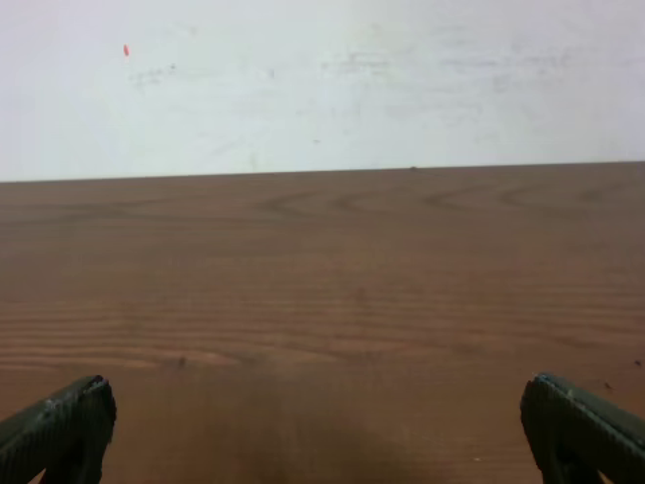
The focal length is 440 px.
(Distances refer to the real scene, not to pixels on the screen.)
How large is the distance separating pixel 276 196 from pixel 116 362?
11.31 inches

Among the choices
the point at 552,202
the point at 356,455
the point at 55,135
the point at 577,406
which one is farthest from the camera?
the point at 55,135

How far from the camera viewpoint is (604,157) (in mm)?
618

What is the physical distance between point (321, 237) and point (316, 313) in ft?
0.397

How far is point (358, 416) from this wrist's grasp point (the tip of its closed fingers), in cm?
20.4

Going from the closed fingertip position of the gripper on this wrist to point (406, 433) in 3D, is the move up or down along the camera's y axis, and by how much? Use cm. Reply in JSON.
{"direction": "down", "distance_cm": 8.5}

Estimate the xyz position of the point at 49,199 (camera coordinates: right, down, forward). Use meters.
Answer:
(-0.352, -0.054, 0.555)

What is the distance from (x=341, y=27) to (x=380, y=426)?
44.6 cm

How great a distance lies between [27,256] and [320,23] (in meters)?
0.414

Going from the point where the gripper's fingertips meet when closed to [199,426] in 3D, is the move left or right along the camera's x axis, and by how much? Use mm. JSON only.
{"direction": "left", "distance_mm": 77}

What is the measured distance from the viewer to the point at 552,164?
2.038 feet

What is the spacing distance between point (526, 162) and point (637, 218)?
168 millimetres

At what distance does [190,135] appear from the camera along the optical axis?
0.580m

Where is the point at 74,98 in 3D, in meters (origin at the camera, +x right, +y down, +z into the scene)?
(-0.317, -0.183, 0.551)

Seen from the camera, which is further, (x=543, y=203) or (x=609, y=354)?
(x=543, y=203)

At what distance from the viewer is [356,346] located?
333 millimetres

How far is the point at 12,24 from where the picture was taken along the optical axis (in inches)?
19.87

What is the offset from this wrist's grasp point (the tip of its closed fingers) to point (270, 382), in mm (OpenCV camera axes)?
(-35, 65, 210)

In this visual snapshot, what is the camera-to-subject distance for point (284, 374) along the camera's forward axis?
31.1 cm

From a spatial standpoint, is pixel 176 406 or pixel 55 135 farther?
pixel 55 135

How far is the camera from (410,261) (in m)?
0.426

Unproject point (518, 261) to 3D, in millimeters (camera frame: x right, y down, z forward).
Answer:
(189, 19, 423)

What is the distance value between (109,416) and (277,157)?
0.529m

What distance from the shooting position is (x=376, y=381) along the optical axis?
0.304 meters

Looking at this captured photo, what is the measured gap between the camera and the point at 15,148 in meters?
0.583

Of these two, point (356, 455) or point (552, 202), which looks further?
point (552, 202)

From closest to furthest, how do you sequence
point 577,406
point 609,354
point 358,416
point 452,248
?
point 577,406, point 358,416, point 609,354, point 452,248
